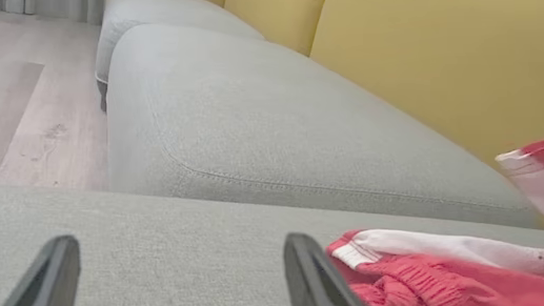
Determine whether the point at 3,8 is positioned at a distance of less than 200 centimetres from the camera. no
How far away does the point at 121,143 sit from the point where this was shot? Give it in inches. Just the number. 33.7
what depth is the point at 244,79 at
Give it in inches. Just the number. 36.9
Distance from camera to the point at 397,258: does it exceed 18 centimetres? yes
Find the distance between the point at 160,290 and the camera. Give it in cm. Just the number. 27.6
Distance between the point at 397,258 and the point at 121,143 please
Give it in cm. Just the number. 65.0
